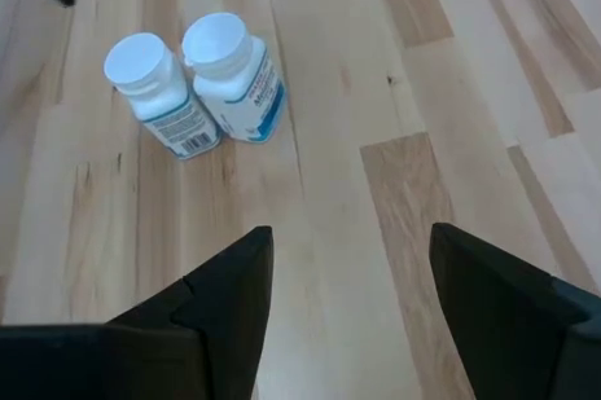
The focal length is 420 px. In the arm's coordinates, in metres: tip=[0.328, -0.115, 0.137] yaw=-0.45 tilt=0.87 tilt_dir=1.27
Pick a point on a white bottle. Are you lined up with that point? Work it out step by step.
White bottle: pixel (143, 69)
Where the gripper would land if it went straight down: (377, 330)
Error right in the picture ≈ -0.121 m
Error up in the picture ≈ 0.134 m
Picture right, in the arm's axes = (cos(yaw), sin(yaw)) = (cos(-0.45), sin(-0.45)) = (0.900, -0.435)
Picture up, in the arm's axes = (-sin(yaw), cos(yaw)) = (0.435, 0.900)
Move = error right × picture right + error up × picture up = -0.121 × (0.900, -0.435) + 0.134 × (0.435, 0.900) = (-0.051, 0.173) m
Target = tip + move = (0.328, -0.115) + (-0.051, 0.173) = (0.277, 0.058) m
Distance to move = √((-0.051)² + 0.173²) = 0.180 m
Lined up (within 0.02 m)? 0.180 ≥ 0.02, so no
